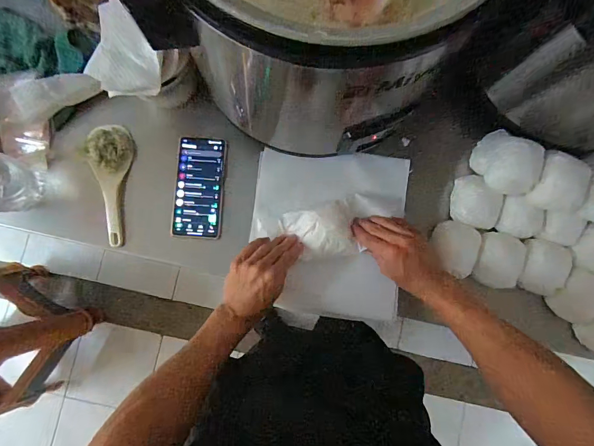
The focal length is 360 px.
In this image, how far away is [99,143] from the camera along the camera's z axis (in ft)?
1.80

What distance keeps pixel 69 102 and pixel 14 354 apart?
0.90 metres

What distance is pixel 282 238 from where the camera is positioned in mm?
574

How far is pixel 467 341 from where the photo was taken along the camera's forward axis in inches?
17.62

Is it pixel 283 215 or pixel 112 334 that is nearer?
pixel 283 215

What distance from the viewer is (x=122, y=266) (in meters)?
1.36

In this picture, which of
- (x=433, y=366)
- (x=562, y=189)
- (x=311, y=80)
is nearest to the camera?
(x=311, y=80)

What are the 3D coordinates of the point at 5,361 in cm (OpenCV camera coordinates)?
(-83.9, 39.7, 102.5)

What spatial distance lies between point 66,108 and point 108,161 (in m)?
0.11

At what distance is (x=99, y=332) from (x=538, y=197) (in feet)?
4.87

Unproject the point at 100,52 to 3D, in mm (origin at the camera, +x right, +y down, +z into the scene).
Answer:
(-266, -231, 483)

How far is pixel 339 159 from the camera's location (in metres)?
0.59

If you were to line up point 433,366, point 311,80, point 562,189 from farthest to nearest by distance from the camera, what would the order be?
1. point 433,366
2. point 562,189
3. point 311,80

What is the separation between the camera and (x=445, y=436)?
1.27 m

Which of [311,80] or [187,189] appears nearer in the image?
[311,80]

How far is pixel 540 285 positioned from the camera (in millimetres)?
559

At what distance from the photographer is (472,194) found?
56.9 cm

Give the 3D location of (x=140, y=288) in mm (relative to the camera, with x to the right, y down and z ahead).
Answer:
(-606, 254, 1376)

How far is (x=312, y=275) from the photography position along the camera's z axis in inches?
23.58

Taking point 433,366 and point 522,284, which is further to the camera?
point 433,366

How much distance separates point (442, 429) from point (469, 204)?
105.9 cm

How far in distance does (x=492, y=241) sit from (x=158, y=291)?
3.972 feet

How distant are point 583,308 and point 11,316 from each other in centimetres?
174.3
